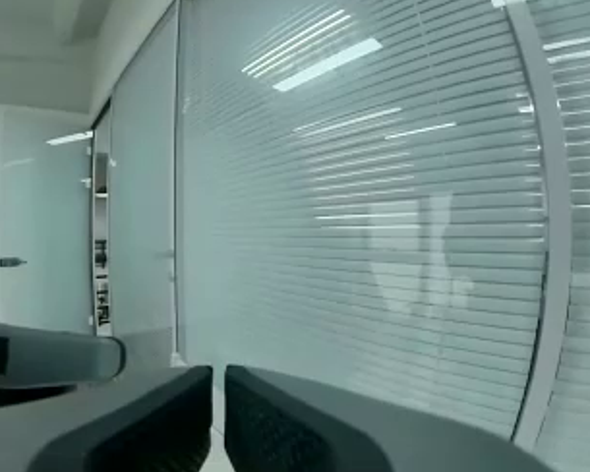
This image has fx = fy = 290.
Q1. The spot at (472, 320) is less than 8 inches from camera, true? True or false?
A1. False.

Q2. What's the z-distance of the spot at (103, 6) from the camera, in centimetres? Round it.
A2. 202 centimetres.

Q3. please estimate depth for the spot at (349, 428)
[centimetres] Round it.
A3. 7 centimetres.

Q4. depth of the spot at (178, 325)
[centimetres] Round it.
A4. 105 centimetres.

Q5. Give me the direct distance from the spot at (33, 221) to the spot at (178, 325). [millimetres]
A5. 2217 millimetres.

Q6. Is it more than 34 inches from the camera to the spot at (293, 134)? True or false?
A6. False.

